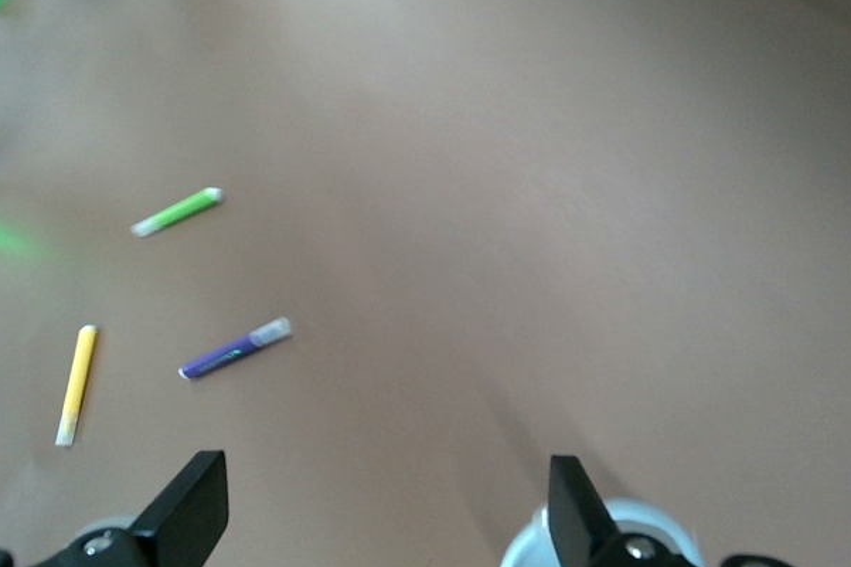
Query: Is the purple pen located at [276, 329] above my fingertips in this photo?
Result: Yes.
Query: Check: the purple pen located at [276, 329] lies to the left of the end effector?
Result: yes
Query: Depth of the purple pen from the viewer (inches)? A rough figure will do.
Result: Looking through the camera, the purple pen is about 19in away.
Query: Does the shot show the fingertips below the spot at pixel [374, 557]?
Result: No.
